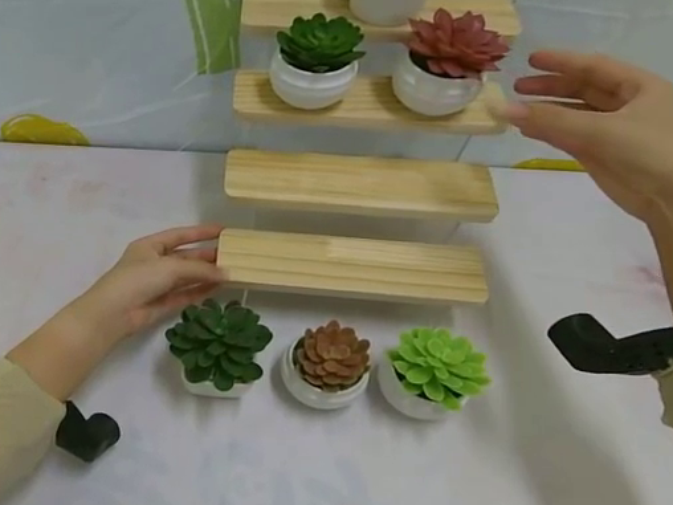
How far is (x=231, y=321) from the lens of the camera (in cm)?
42.6

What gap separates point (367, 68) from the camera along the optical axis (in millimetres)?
526

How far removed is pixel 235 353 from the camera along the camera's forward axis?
1.396ft

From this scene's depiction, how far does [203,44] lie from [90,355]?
0.315m

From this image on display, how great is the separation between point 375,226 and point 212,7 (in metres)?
0.236

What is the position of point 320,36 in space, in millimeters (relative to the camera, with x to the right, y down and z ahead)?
(-11, -163, 436)

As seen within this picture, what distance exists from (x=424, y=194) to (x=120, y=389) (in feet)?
0.922

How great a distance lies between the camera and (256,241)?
49.8cm

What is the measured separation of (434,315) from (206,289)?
19.2cm

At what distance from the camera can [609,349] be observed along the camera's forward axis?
39.5 cm

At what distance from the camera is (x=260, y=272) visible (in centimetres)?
47.8

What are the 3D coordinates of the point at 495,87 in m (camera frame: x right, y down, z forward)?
(0.113, -0.135, 0.513)

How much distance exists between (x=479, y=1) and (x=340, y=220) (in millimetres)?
208

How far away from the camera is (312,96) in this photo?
17.81 inches

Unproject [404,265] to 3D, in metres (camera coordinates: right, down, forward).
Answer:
(0.048, 0.010, 0.505)

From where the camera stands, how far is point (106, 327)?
39.3 centimetres

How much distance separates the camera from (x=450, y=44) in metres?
0.447
